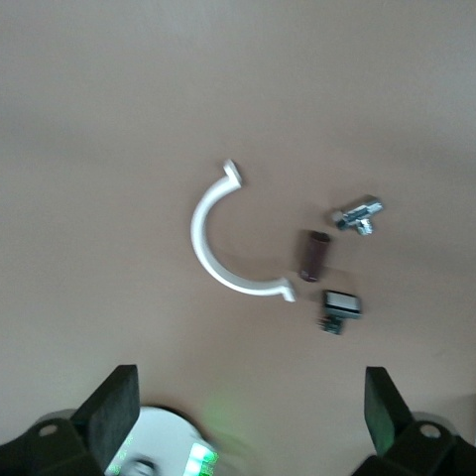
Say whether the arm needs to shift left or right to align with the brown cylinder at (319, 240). Right.
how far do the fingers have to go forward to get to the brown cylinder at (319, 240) ~32.0 cm.
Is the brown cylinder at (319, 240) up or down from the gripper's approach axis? Up.
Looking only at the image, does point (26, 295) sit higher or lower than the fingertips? Higher.
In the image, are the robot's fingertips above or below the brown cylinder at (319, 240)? Below.
